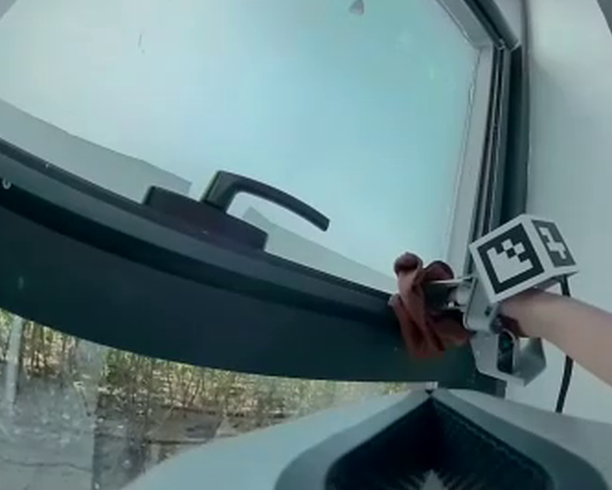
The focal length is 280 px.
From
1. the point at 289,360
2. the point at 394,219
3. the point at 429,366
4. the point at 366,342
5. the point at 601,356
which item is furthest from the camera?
the point at 394,219

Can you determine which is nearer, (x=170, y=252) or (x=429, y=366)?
(x=170, y=252)

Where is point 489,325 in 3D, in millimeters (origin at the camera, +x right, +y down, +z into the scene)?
(163, 77, 210)

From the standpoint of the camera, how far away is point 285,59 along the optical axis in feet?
1.153

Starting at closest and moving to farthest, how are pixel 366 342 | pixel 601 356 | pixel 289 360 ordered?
pixel 601 356, pixel 289 360, pixel 366 342

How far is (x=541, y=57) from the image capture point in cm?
48.6

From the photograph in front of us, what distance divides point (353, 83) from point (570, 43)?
653 millimetres

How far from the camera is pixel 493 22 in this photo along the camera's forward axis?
492 millimetres

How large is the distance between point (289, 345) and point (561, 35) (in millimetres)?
978

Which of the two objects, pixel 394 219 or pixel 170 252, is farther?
pixel 394 219

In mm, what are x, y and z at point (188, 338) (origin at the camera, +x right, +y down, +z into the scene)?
(-96, 71, 227)

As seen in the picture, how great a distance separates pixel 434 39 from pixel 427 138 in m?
0.274

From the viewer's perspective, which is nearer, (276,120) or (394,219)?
(276,120)

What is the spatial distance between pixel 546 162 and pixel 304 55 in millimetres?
497

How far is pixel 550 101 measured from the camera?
43.5 cm

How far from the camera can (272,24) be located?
0.344 metres

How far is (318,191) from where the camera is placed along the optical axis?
0.363 meters

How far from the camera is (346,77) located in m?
0.394

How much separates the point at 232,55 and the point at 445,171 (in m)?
0.406

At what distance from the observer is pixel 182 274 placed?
0.754 ft

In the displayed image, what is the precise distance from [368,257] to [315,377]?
0.185m

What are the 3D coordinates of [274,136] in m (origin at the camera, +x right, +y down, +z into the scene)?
(-0.042, -0.128, 0.342)

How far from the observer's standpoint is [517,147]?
0.444m
